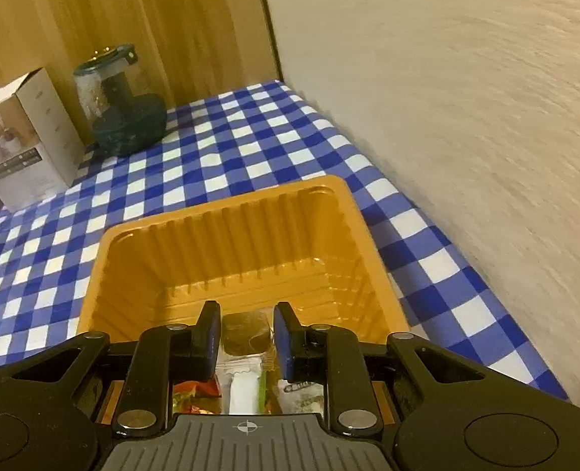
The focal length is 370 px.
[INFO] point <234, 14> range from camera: 567 mm
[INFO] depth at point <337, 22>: 375 mm
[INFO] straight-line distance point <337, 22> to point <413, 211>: 225 mm
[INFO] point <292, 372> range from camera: 95 mm
